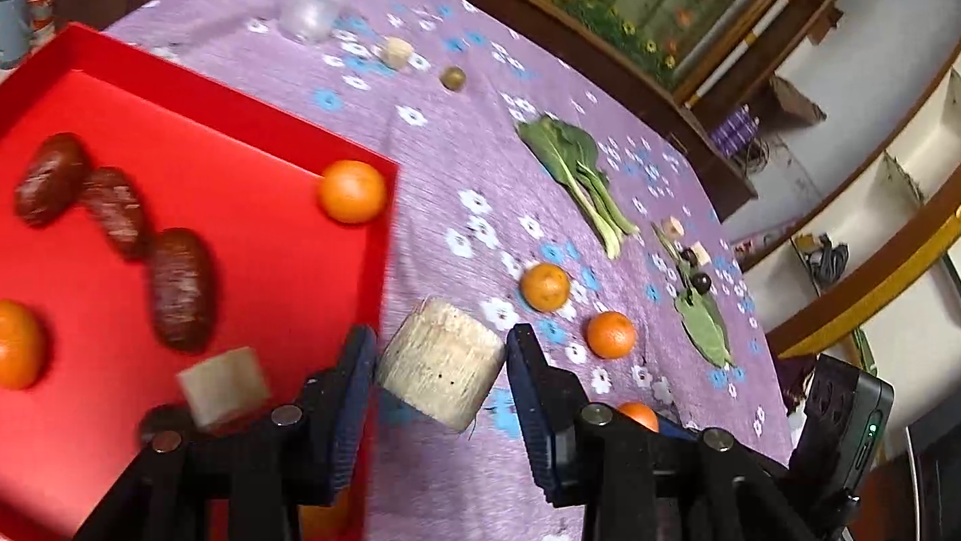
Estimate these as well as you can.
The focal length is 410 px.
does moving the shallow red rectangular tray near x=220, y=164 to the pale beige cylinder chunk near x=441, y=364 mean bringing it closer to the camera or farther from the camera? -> closer
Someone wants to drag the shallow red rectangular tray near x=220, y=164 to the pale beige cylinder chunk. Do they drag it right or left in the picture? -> right
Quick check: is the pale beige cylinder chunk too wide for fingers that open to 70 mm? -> no
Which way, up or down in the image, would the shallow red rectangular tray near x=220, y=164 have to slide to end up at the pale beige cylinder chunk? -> down
